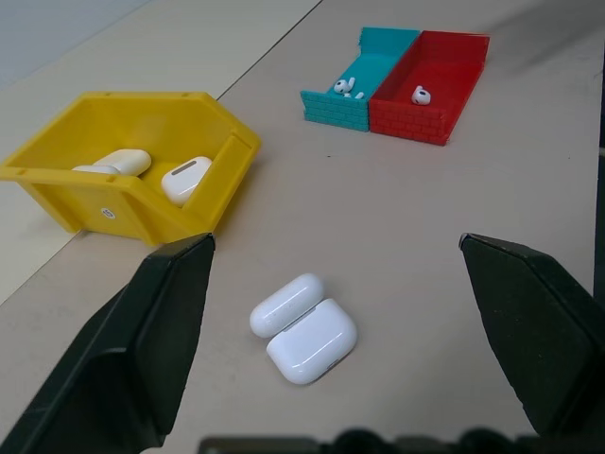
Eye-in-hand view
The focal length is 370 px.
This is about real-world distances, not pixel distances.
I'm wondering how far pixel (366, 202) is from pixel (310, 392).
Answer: Estimated: 15 cm.
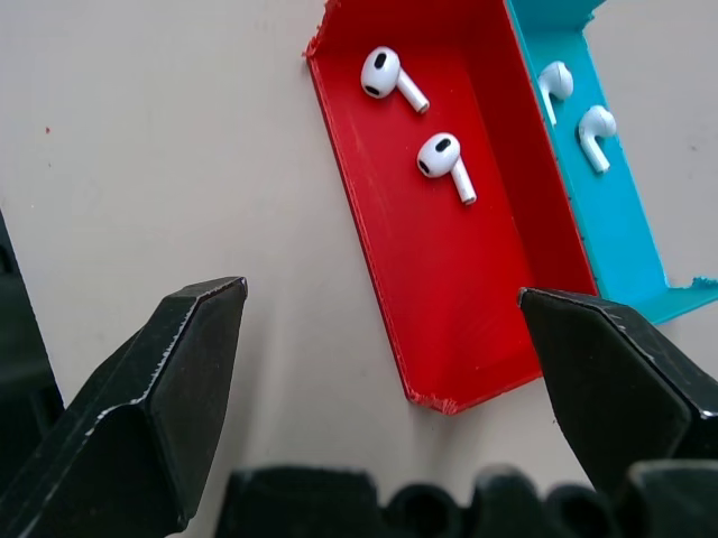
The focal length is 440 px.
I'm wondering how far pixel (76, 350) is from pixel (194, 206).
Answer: Estimated: 6 cm.
